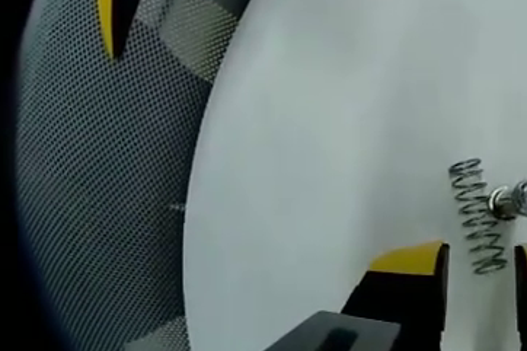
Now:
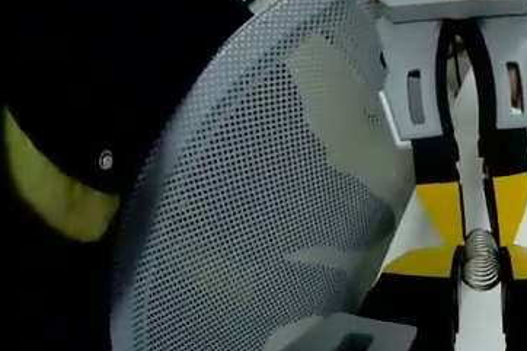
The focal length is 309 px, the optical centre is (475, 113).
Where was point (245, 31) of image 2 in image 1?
moved
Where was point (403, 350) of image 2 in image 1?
on the gripper
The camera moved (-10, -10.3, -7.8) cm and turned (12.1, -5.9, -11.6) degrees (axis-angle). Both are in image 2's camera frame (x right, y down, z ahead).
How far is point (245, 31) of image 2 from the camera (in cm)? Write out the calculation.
In image 1: it moved, so can't triangulate
Depth by eye ≈ 14.1 cm
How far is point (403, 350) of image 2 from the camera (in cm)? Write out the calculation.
In image 1: it moves with the camera, so can't triangulate
Depth by eye ≈ 4.8 cm
